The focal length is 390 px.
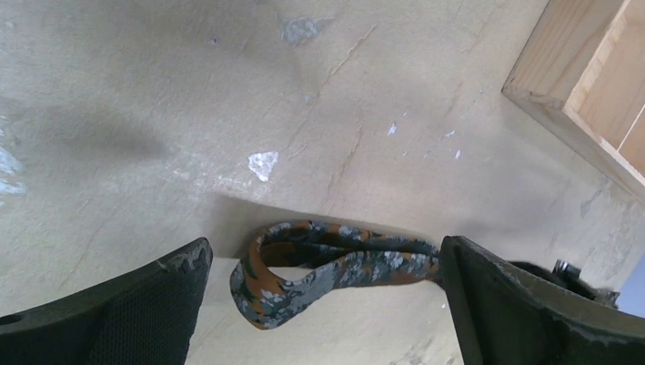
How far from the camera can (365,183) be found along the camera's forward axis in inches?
9.88

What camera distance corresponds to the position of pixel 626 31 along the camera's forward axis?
1.025 ft

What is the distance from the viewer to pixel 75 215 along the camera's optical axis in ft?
0.580

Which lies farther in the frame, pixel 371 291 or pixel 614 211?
pixel 614 211

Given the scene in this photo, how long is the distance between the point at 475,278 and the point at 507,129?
8.55 inches

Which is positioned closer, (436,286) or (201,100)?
(201,100)

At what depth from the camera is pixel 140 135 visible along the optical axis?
0.575 feet

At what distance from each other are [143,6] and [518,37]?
23.5 centimetres

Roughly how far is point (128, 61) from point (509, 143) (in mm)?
276

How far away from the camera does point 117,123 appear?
0.169 meters

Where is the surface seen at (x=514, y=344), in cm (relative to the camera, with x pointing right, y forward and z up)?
(4.8, 9.3, -4.0)

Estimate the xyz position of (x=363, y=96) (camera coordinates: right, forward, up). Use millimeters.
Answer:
(24, 222, 49)

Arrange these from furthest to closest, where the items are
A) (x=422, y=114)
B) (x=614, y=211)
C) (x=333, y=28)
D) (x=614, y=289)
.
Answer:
1. (x=614, y=289)
2. (x=614, y=211)
3. (x=422, y=114)
4. (x=333, y=28)

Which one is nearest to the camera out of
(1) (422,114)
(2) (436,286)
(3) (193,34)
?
(3) (193,34)

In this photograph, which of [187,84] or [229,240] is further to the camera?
[229,240]

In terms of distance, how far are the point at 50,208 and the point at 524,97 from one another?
0.279 m

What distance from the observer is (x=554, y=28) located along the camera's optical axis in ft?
0.835

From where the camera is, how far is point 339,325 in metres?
0.302

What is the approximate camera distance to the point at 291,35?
0.614 ft

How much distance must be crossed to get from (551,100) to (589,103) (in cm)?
12.1

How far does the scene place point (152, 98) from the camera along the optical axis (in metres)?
0.171

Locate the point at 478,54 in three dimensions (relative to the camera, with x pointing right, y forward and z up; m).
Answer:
(0.103, 0.250, 0.085)

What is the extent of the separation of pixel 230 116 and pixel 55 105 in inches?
2.64
